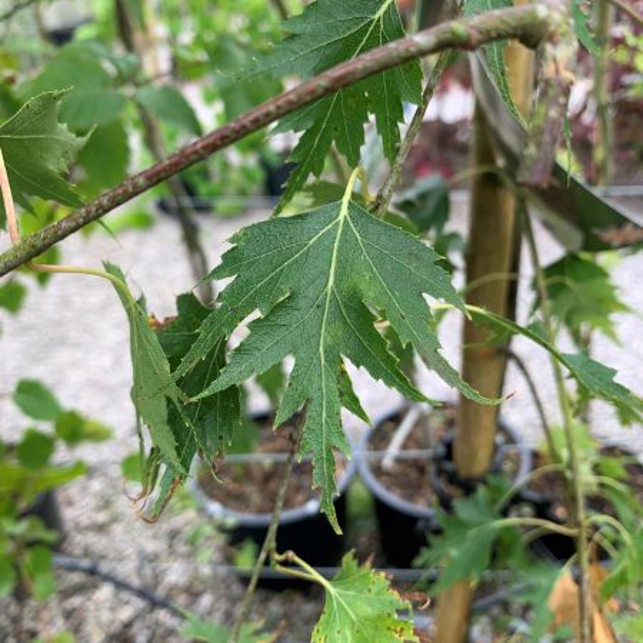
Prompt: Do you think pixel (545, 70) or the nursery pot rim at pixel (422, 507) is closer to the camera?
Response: Pixel (545, 70)

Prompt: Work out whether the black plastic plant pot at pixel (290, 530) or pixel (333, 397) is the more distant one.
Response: The black plastic plant pot at pixel (290, 530)

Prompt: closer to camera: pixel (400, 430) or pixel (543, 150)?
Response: Pixel (543, 150)

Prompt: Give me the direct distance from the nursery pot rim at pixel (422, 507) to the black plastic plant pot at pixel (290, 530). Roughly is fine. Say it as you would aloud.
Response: Twenty-three centimetres

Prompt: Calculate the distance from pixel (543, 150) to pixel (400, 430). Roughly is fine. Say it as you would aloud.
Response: One hundred twenty-three centimetres

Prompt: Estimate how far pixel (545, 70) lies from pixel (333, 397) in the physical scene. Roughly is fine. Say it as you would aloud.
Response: Thirty-four centimetres

